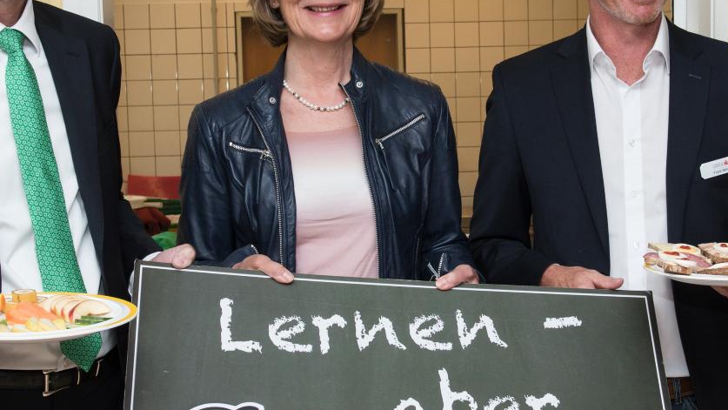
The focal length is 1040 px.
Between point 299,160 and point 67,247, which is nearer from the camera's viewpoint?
point 67,247

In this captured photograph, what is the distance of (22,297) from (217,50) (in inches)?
217

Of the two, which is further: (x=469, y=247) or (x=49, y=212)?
(x=469, y=247)

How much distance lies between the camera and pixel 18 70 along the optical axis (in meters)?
1.71

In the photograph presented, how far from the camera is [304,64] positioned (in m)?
2.11

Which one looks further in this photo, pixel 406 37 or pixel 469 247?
pixel 406 37

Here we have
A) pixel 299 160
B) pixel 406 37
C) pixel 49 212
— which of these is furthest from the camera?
pixel 406 37

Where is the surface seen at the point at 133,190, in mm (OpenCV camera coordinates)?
(-1172, -75, 5263)

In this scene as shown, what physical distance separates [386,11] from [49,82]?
5.23 m

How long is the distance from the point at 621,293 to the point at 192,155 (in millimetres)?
888

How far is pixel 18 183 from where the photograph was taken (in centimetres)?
169

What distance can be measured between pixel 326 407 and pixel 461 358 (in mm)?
239

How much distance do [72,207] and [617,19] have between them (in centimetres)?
105

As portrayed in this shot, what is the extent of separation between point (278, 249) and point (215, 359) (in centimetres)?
39

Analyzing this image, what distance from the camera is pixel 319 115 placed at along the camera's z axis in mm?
2094

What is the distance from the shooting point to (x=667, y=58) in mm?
1955

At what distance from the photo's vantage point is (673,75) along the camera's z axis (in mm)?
1918

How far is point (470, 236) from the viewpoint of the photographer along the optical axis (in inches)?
81.5

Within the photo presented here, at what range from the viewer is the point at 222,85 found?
6.88 metres

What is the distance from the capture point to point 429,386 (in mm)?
1696

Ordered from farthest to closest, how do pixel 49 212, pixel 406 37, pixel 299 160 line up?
pixel 406 37
pixel 299 160
pixel 49 212

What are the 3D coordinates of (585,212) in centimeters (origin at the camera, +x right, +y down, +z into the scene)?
(41, 1, 191)

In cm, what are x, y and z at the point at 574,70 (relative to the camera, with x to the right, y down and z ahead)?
(40, -26, 199)
